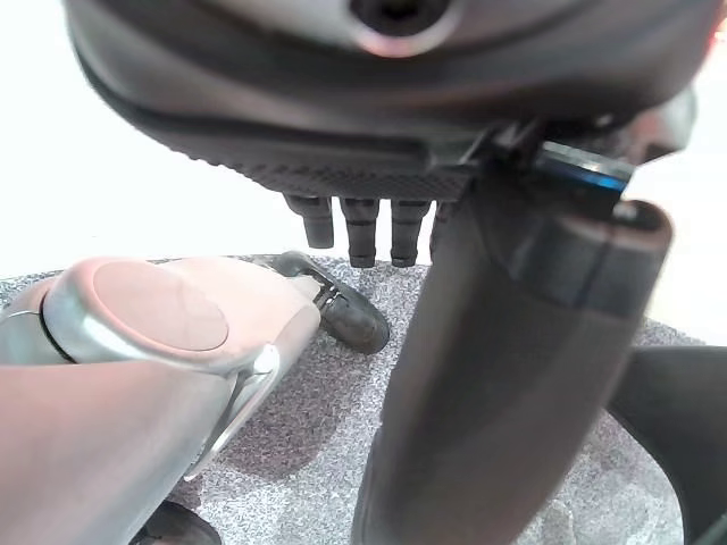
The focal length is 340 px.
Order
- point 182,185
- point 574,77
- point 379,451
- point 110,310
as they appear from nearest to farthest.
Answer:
point 574,77, point 379,451, point 110,310, point 182,185

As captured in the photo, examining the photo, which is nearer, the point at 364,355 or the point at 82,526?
the point at 82,526

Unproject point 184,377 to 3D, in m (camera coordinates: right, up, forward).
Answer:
(-0.074, -0.034, 0.130)

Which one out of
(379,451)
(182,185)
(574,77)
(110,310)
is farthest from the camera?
(182,185)

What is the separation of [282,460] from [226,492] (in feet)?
0.27

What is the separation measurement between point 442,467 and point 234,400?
0.13 metres

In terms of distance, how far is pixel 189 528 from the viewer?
43.2 centimetres

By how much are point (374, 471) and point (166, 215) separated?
476 mm

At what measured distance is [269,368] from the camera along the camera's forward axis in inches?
7.54

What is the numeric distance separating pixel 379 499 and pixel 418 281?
423 millimetres

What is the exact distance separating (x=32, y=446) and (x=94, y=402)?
0.058 ft

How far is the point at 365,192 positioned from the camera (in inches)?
3.31

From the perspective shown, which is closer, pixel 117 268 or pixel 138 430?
pixel 138 430

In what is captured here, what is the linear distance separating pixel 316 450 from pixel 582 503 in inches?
17.19

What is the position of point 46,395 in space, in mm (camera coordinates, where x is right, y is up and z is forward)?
(-81, -26, 83)

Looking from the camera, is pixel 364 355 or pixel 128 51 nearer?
pixel 128 51

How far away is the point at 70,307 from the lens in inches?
4.71

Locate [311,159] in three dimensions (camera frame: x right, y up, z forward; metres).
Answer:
(-0.012, 0.023, 0.061)

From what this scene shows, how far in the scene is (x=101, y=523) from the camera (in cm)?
9.1

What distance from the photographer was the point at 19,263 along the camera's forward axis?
0.42 meters

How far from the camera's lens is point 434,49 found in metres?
0.04

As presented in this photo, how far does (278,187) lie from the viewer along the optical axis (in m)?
0.08

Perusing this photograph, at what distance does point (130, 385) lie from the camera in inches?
4.22
